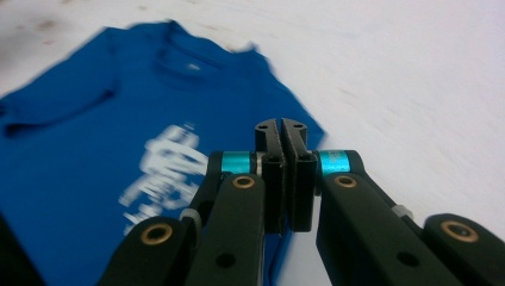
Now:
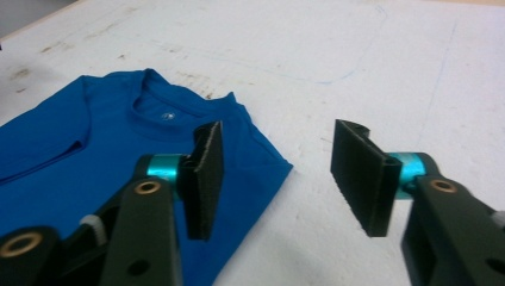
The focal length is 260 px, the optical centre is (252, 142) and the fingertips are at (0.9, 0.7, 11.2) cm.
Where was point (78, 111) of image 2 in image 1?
[105, 63]
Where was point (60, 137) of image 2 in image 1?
[92, 87]
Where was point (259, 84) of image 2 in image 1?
[279, 35]
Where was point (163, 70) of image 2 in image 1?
[183, 21]
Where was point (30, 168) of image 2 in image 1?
[69, 115]
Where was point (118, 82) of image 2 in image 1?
[142, 35]
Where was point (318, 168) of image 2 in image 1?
[343, 123]
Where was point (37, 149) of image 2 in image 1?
[72, 98]
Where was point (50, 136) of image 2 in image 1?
[83, 86]
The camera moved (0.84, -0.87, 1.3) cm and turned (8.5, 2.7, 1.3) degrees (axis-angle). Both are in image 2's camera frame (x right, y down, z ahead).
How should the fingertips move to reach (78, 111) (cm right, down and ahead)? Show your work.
Same point in image 1: (105, 63)
Lens distortion: small, but the parallax is too slight for a reliable depth
Estimated depth: about 27.7 cm
Right of the camera: about -18.8 cm
Down from the camera: about -3.4 cm
From the fingertips = (right, down, depth) - fingertips = (-18.8, -3.4, 27.7) - (0.9, 0.7, 11.2) = (-19.7, -4.1, 16.5) cm
Between the fingers? no
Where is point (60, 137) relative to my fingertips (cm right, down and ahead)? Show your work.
Same point in image 1: (92, 87)
Lens distortion: small
With the camera's turn undone = (92, 87) rotated by (-8.5, -2.7, -1.3) degrees = (77, 129)
Disparity in x = 77 - 60 = 17 px
Pixels from centre = 77 - 252 = -175 px
Depth = (focal length * move right - pixels from centre * move ahead) / disparity = (260 * 0.84 - (-175) * 1.3) / 17 = (218.4 - (-227.5)) / 17 = 445.9 / 17 = 26.2 cm
Right of the camera: about -19.6 cm
Down from the camera: about -0.5 cm
From the fingertips = (right, down, depth) - fingertips = (-19.6, -0.5, 26.2) - (0.9, 0.7, 11.2) = (-20.5, -1.2, 15.0) cm
Between the fingers? no
